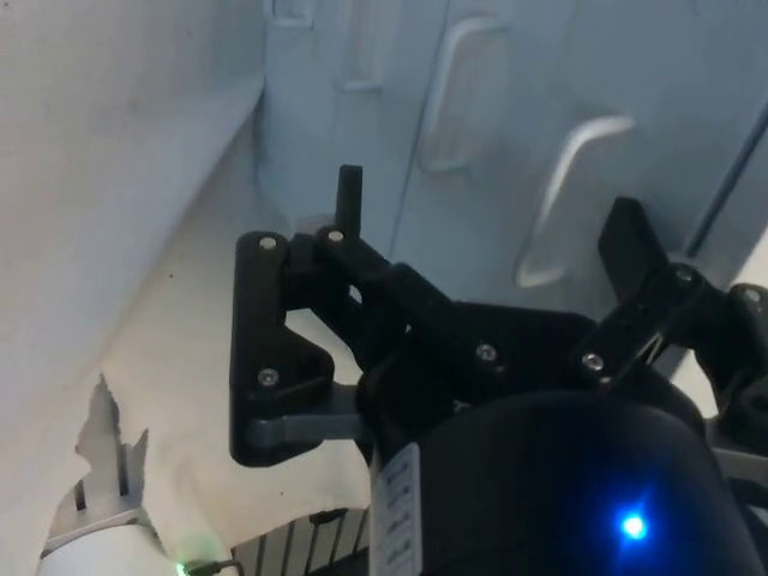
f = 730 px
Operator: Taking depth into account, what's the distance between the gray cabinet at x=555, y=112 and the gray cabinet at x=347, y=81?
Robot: around 13.2 cm
